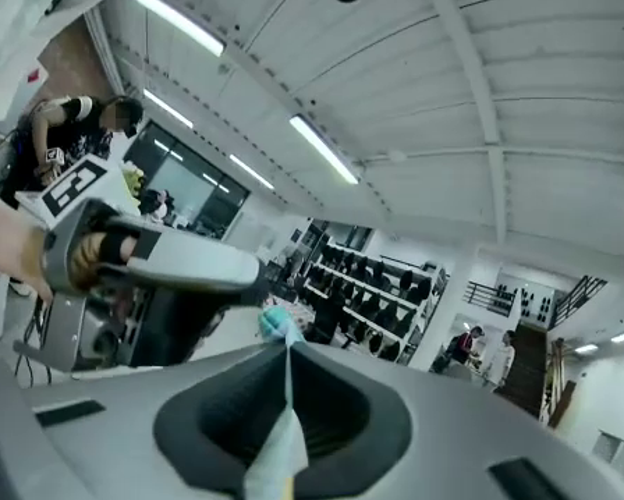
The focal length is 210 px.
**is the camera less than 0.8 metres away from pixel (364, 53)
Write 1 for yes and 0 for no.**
0

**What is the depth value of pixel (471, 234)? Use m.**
2.72 metres

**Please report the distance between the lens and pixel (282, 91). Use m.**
2.16 metres

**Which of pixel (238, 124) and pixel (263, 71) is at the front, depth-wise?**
Pixel (263, 71)

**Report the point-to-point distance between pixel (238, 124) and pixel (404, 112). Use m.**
2.96 metres

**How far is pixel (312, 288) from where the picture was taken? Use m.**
3.64 metres

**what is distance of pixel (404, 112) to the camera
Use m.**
1.76 metres

